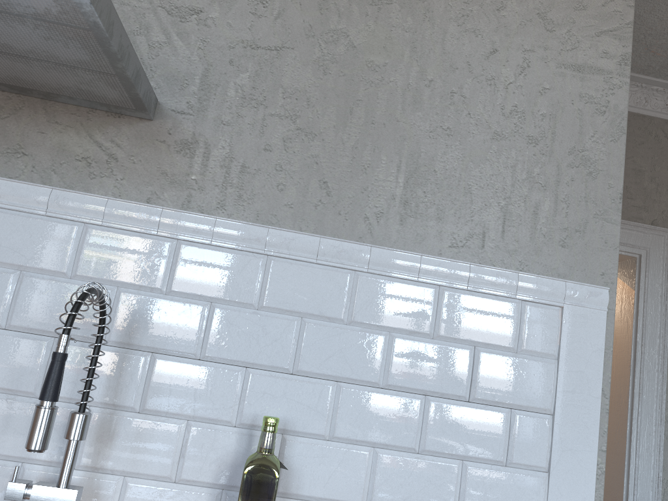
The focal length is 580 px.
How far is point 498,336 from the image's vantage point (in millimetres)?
1265

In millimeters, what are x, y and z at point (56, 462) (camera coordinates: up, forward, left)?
(-406, 1105, 579)

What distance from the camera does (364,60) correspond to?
54.8 inches

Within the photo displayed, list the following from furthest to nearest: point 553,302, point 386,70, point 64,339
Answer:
1. point 386,70
2. point 553,302
3. point 64,339

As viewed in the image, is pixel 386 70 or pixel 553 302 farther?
pixel 386 70

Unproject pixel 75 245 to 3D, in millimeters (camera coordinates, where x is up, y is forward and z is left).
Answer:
(10, 1184, 581)

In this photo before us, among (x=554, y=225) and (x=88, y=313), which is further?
(x=554, y=225)

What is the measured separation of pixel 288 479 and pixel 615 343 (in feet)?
9.95

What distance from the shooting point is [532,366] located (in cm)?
126

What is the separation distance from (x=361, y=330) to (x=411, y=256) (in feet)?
0.65

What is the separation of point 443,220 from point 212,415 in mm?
658

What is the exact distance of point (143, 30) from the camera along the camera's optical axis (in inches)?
52.4

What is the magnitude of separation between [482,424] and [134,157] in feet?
3.12

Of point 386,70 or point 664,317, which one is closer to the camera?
point 386,70

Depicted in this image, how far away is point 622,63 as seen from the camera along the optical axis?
1.49 meters

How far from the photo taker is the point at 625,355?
11.5 ft

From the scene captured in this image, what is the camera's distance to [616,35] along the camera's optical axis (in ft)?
4.92

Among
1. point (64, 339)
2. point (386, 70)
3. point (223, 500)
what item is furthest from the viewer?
point (386, 70)

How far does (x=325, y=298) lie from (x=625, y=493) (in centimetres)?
289

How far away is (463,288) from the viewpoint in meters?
1.28

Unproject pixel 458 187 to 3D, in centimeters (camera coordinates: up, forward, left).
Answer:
(15, 136, -23)

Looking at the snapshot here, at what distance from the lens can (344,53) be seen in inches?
54.7

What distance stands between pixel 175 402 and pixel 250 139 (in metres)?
0.59
